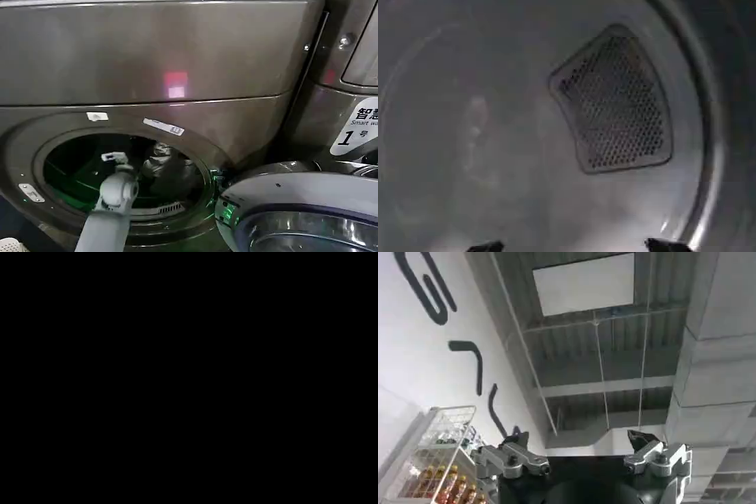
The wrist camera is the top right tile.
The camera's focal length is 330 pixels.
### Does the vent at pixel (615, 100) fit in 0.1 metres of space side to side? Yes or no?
No.

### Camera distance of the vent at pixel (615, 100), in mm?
~555 millimetres.

